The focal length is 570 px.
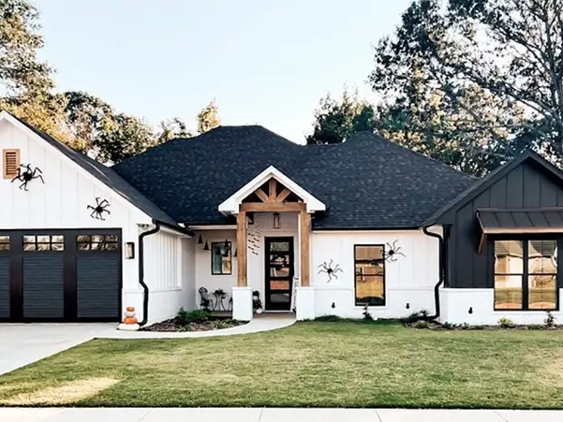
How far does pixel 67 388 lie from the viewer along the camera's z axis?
6.35 metres

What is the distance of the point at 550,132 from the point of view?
2665 cm

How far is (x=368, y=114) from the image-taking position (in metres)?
32.5

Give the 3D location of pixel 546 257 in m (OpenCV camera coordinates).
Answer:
(6.13, 1.08, 13.34)

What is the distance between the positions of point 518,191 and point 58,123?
25.9 m

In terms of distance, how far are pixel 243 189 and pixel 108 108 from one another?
2859cm

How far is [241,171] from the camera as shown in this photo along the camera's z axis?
58.4 feet

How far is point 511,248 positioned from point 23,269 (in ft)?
37.8

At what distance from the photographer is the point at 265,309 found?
16.4m

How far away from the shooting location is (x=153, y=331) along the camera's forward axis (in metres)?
12.1

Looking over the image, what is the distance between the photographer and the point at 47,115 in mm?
27741

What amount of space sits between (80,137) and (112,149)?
3.38 meters

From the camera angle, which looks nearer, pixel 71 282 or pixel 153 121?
pixel 71 282

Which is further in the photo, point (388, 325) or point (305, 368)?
point (388, 325)

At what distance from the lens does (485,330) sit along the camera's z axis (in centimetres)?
1237

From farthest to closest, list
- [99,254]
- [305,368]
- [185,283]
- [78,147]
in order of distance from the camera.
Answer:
[78,147], [185,283], [99,254], [305,368]

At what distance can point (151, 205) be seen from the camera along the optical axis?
50.6 ft

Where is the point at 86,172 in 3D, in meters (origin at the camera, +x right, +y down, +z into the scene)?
(-4.52, -0.89, 12.99)

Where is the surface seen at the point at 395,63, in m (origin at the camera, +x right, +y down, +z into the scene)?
(5.72, -7.42, 28.63)

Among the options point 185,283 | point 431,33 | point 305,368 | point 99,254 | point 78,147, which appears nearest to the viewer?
point 305,368

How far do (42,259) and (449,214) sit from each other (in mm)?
9669

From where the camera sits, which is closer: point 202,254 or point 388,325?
point 388,325

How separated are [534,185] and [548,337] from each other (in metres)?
3.95
